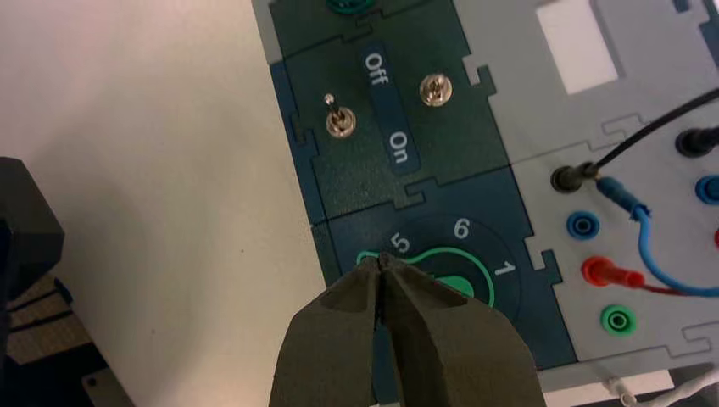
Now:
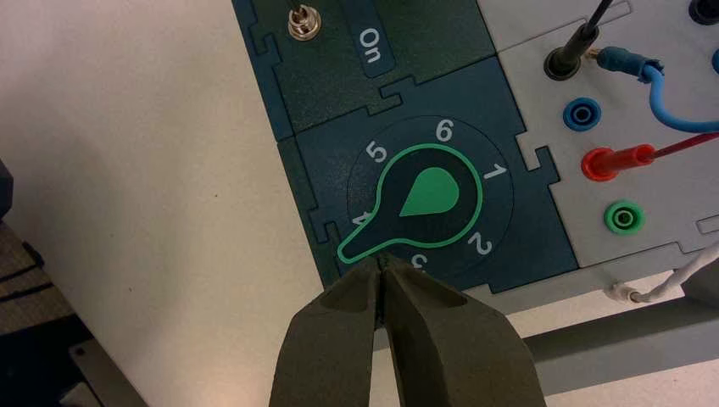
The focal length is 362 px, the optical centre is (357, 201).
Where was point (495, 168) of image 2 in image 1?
[505, 265]
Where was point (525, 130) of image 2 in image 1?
[532, 234]
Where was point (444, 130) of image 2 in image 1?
[461, 228]
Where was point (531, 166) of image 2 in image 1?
[537, 266]
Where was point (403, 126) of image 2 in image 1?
[424, 222]
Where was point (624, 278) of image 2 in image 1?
[619, 374]
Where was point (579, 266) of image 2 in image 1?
[577, 360]
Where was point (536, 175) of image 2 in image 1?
[541, 274]
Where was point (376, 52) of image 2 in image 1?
[403, 153]
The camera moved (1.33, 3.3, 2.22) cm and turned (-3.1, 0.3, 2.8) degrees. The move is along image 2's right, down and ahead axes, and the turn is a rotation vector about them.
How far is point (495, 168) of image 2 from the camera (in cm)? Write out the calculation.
In image 1: (505, 265)
Lens distortion: small
Without the rotation = (505, 265) rotated by (3.1, -0.3, -2.8) degrees = (504, 238)
Parallax in y = 238 - 168 = 70 px
Pixels from centre = 238 - 201 = 37 px
Depth = (focal length * move down - pixels from centre * move ahead) / parallax = (362 * 3.3 - 37 * 2.22) / 70 = (1194.6 - 82.14) / 70 = 1112.46 / 70 = 15.9 cm
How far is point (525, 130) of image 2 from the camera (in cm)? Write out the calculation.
In image 1: (532, 234)
Lens distortion: small
Without the rotation = (532, 234) rotated by (3.1, -0.3, -2.8) degrees = (530, 206)
Parallax in y = 206 - 130 = 76 px
Pixels from centre = 206 - 201 = 5 px
Depth = (focal length * move down - pixels from centre * move ahead) / parallax = (362 * 3.3 - 5 * 2.22) / 76 = (1194.6 - 11.1) / 76 = 1183.5 / 76 = 15.6 cm
